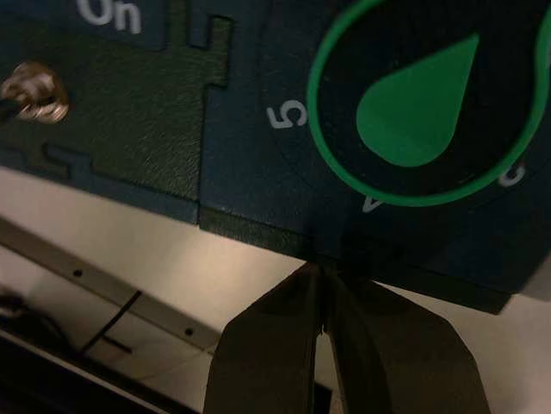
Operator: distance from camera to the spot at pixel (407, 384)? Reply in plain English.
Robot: In camera coordinates, the spot at pixel (407, 384) has a depth of 0.068m.
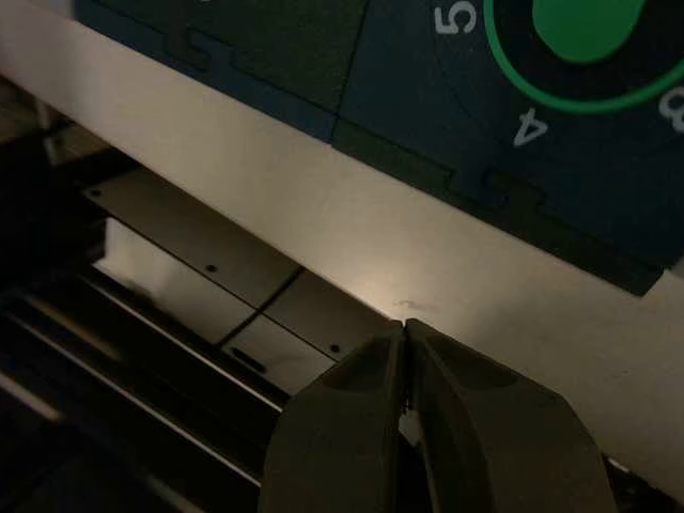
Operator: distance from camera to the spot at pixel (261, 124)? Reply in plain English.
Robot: In camera coordinates, the spot at pixel (261, 124) has a depth of 0.247m.
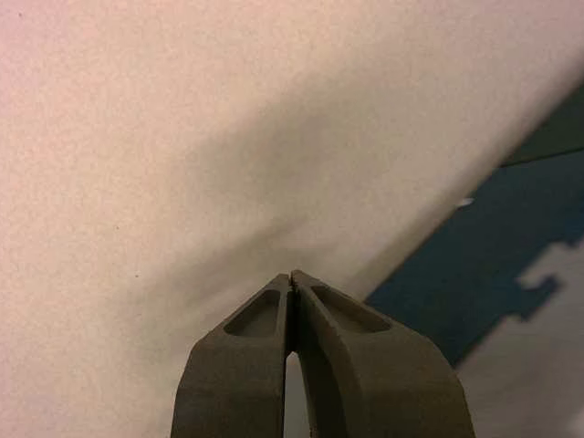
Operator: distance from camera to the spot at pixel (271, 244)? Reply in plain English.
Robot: In camera coordinates, the spot at pixel (271, 244) has a depth of 0.203m.
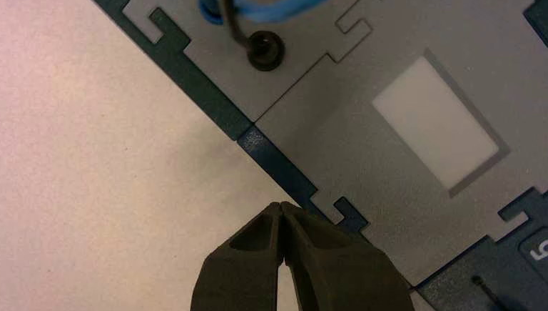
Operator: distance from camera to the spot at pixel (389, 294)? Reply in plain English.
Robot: In camera coordinates, the spot at pixel (389, 294) has a depth of 0.071m.
